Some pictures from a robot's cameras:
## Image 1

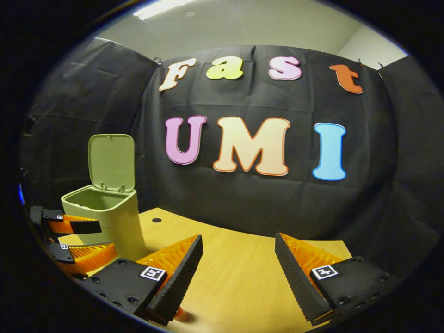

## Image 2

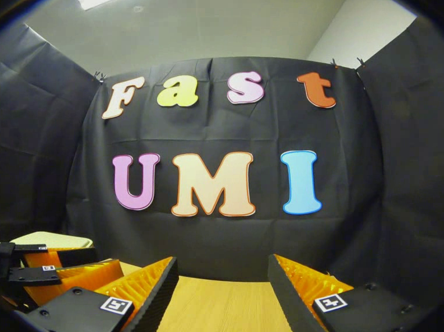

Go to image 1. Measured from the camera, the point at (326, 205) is 53.2 cm away.
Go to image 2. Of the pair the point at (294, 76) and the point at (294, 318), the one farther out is the point at (294, 76).
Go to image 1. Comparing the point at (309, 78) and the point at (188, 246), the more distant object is the point at (309, 78).
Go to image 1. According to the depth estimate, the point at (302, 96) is 58.5 cm from the camera.
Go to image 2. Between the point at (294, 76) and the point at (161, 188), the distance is 92.7 cm.
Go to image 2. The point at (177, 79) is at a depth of 96.5 cm.
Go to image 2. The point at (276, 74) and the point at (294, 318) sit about 108.5 cm from each other.
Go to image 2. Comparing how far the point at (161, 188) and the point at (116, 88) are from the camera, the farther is the point at (116, 88).
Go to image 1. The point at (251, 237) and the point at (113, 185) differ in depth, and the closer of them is the point at (113, 185).
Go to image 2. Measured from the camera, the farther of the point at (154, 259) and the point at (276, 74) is the point at (276, 74).
